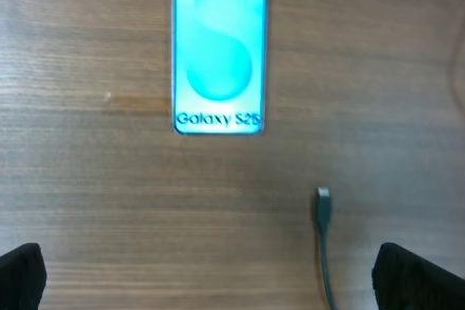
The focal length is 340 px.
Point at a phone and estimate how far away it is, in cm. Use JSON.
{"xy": [219, 8], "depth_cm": 25.4}
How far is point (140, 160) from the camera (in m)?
0.270
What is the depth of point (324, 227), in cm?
29.5
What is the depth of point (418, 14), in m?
0.282
